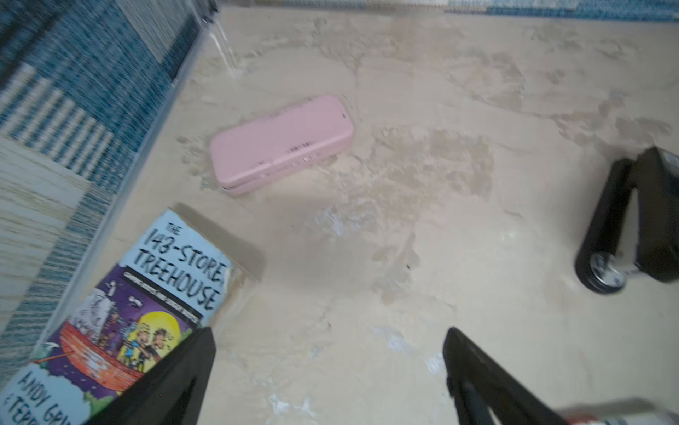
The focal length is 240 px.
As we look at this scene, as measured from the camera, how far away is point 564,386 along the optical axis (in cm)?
19.7

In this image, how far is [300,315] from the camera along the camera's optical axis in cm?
22.9

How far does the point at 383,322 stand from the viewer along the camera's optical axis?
8.75 inches

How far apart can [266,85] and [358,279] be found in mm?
282

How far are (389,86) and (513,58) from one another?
0.182 meters

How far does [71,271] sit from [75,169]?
12.1cm

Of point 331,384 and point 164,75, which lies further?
point 164,75

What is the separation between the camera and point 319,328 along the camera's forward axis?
0.733 feet

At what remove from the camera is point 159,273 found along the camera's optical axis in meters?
0.225

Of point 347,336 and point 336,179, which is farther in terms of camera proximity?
point 336,179

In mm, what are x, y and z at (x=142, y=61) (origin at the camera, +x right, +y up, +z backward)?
(-280, 206, -364)

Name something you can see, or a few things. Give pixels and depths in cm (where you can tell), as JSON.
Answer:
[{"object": "pink pencil case", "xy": [281, 142], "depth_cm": 26.7}, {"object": "black stapler", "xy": [639, 221]}, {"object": "paperback book", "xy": [146, 295], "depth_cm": 21.7}]

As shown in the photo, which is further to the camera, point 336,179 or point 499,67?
point 499,67

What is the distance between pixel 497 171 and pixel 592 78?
201 millimetres

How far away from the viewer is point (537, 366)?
0.203 m

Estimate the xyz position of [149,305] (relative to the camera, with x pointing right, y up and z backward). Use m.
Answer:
(-0.157, -0.084, -0.212)

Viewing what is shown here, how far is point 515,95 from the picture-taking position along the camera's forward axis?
1.023 ft

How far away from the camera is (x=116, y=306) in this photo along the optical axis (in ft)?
0.712
